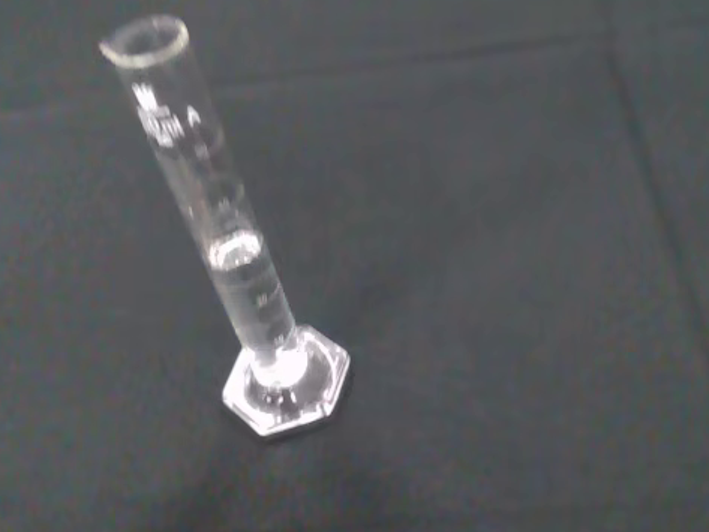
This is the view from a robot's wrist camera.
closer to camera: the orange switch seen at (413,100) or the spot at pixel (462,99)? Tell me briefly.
I can't find the orange switch in this picture.
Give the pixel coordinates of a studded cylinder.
I can't spot any studded cylinder.
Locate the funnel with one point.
I can't spot any funnel.
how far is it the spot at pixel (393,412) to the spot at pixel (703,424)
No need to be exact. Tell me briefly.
That's roughly 14 cm.
